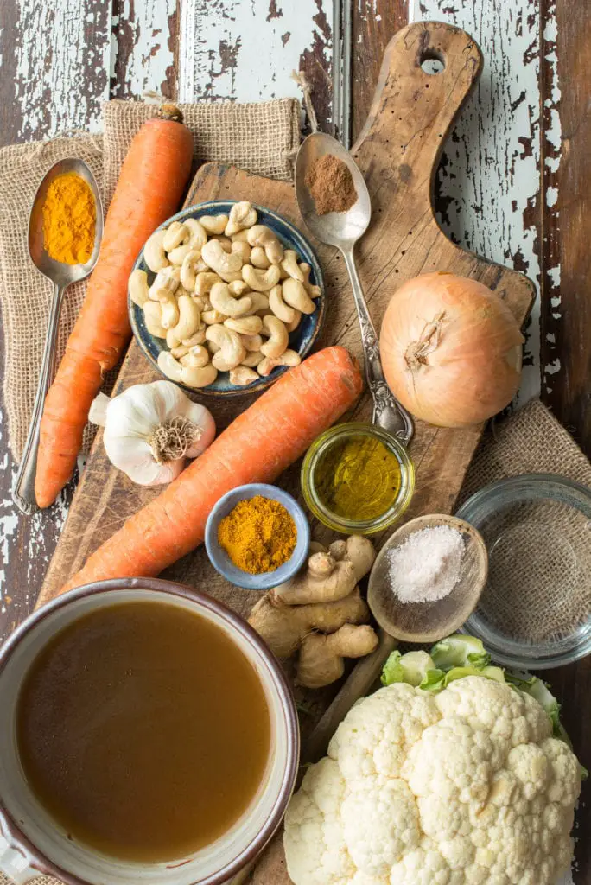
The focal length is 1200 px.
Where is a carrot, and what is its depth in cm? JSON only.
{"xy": [109, 292], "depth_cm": 62.1}
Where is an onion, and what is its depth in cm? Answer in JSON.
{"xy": [451, 351], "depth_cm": 56.4}
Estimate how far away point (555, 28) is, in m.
0.64
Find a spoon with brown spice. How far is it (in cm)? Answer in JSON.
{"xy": [343, 227], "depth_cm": 61.2}
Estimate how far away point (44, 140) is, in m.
0.65
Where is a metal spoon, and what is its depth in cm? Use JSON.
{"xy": [54, 310], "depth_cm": 63.8}
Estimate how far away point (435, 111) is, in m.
0.61
